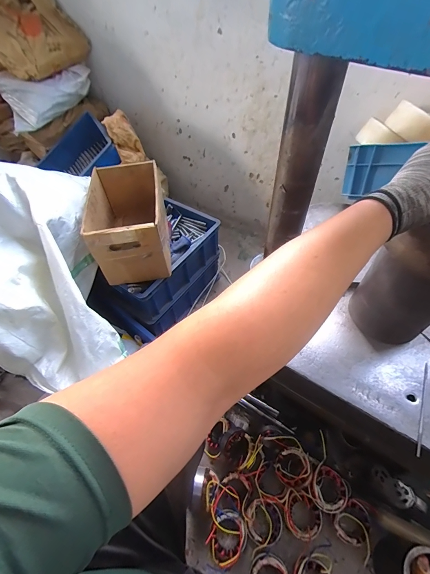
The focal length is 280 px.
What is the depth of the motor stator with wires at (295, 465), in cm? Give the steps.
Edge pixels: (292, 447), (293, 487)
Real span ≈ 10.2 cm
Span in the image = √((293 - 292)² + (487 - 447)²) = 40 px
Depth = focal length · real span / span in the image = 280 · 10.2 / 40 = 71.4 cm
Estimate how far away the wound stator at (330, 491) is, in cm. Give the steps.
Edge pixels: (313, 473), (346, 506)
Real span ≈ 11.5 cm
Span in the image = √((346 - 313)² + (506 - 473)²) = 47 px
Depth = focal length · real span / span in the image = 280 · 11.5 / 47 = 68.5 cm
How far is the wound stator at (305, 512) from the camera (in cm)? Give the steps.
Edge pixels: (303, 492), (303, 541)
Real span ≈ 11.9 cm
Span in the image = 541 - 492 = 49 px
Depth = focal length · real span / span in the image = 280 · 11.9 / 49 = 68.0 cm
